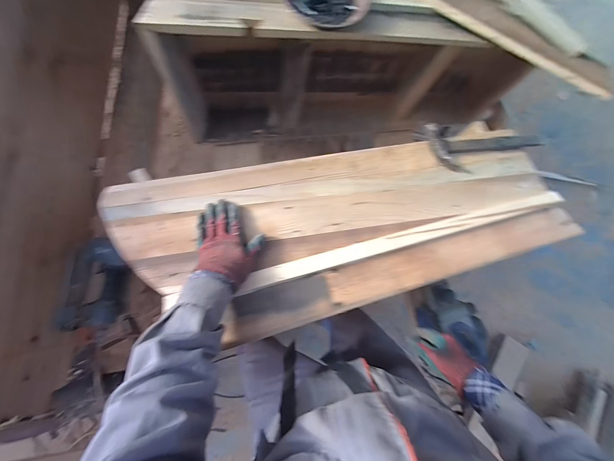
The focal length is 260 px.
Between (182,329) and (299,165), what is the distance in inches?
15.56

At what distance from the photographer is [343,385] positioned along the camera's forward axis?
0.44 metres

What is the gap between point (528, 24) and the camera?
58.2 centimetres

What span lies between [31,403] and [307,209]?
0.91 meters

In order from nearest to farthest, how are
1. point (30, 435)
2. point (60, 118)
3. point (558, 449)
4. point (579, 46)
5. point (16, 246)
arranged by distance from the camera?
point (558, 449) → point (579, 46) → point (16, 246) → point (60, 118) → point (30, 435)

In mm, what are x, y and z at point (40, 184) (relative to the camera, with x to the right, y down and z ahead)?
(-684, -119, 663)

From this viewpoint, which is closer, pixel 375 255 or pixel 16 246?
pixel 375 255

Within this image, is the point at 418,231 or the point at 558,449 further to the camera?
the point at 418,231

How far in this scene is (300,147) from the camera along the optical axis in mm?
1391

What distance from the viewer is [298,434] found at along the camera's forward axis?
35.0 cm

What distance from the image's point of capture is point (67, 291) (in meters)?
0.75

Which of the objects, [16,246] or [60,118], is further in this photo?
[60,118]

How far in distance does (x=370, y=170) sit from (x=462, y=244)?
0.27 m

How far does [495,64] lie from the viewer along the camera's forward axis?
77.4 cm

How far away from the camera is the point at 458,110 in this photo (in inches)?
36.43

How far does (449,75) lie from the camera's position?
88.5 cm

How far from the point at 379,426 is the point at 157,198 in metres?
0.54

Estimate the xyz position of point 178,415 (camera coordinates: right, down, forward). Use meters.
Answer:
(-0.144, 0.206, 0.289)

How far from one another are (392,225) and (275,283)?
0.927 feet

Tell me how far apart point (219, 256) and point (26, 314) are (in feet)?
2.02

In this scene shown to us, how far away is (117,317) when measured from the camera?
76.8cm

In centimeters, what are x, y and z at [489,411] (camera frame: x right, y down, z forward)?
(29.9, 29.7, 42.3)

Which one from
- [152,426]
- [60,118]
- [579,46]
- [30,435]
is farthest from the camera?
[30,435]
